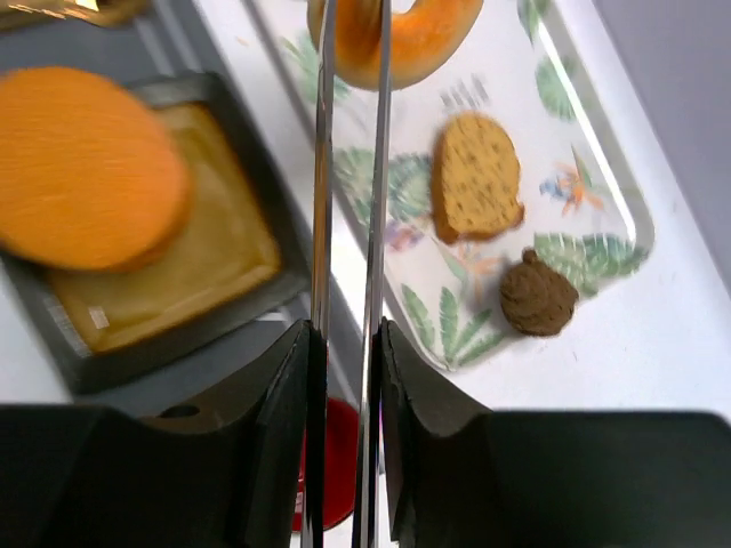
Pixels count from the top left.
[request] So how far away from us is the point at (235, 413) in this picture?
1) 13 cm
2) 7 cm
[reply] 2)
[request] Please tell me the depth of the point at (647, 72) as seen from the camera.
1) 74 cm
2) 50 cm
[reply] 2)
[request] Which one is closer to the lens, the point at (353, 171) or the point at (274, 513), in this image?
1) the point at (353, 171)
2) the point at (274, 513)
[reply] 2)
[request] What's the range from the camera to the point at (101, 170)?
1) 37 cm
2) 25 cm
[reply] 2)
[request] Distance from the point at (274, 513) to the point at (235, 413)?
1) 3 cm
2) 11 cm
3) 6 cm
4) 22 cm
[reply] 1)
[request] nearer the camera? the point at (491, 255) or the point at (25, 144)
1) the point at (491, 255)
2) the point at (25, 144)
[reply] 2)
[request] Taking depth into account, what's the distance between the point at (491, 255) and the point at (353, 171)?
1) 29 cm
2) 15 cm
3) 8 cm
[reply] 2)
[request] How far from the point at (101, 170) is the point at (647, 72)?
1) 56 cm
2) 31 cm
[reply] 1)
